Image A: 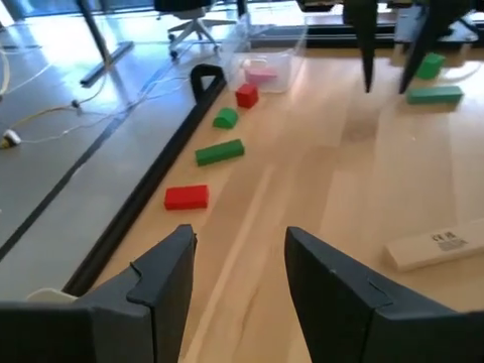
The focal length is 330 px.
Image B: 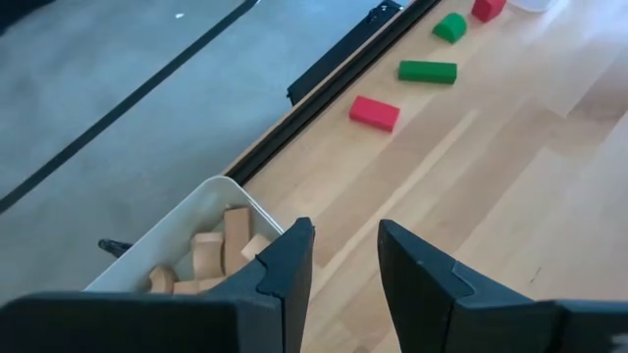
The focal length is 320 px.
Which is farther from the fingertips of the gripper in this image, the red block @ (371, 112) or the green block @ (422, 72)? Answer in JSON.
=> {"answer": "green block"}
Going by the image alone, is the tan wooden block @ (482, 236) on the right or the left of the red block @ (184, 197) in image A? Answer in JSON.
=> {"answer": "right"}
